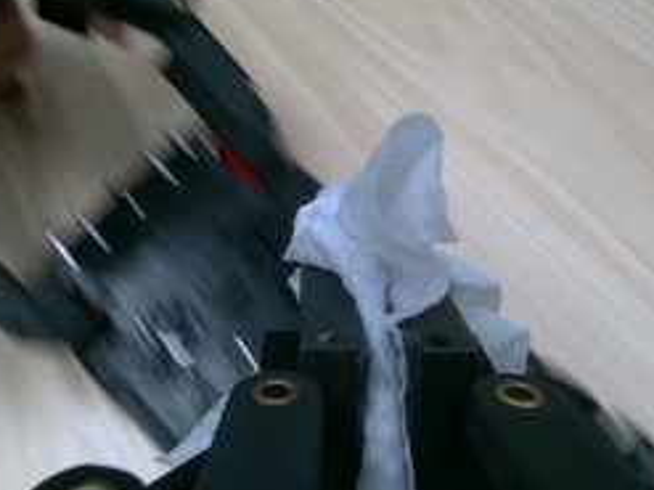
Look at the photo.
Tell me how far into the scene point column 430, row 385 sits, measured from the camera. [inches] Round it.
3
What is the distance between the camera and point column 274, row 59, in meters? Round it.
0.22
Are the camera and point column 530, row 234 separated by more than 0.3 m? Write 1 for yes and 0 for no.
0
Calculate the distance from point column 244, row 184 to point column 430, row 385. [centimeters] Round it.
9
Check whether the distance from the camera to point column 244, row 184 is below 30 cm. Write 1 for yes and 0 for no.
1
